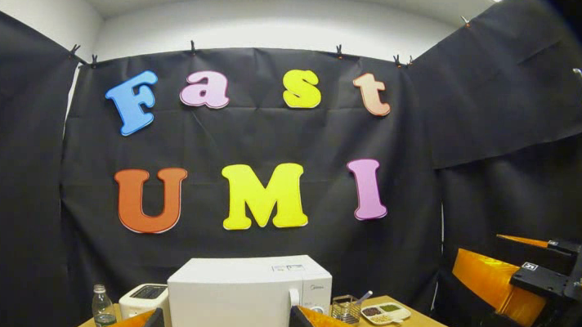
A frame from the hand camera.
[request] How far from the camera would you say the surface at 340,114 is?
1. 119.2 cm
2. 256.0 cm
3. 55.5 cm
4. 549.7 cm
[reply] 1. 119.2 cm
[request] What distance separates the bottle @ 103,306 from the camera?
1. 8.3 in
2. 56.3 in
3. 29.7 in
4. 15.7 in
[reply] 4. 15.7 in
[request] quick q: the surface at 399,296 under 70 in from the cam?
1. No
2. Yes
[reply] 2. Yes
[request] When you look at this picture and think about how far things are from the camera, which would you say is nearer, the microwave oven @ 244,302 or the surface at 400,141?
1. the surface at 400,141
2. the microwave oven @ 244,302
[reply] 2. the microwave oven @ 244,302
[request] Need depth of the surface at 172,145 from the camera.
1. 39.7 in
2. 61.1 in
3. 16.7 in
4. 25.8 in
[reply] 1. 39.7 in
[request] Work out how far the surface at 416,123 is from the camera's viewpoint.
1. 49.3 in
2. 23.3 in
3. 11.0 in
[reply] 1. 49.3 in
